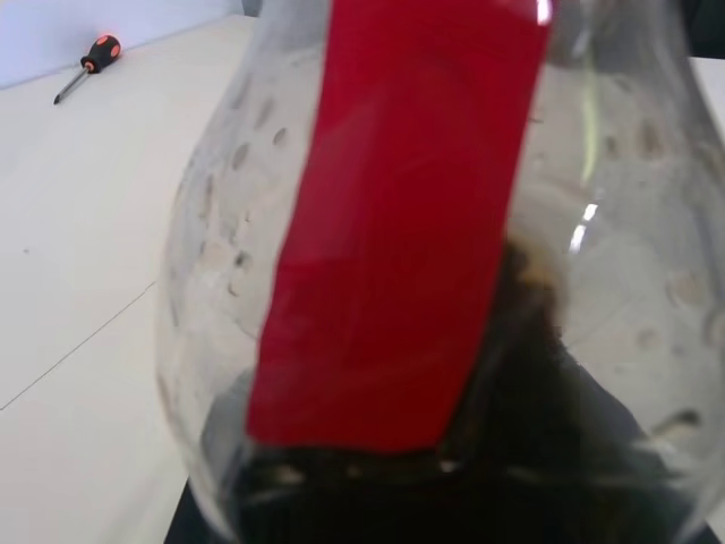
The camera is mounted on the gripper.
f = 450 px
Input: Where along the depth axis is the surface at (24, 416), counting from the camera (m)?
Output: Roughly 0.206 meters.
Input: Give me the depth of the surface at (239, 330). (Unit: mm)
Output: Around 145 millimeters.
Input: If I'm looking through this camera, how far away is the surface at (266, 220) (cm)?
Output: The camera is 15.9 centimeters from the surface at (266, 220).
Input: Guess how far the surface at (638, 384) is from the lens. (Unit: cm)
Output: It's roughly 12.2 centimeters from the lens.
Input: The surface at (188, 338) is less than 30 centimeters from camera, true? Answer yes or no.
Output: Yes.
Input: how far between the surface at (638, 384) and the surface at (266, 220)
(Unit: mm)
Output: Somewhere around 125 millimeters.
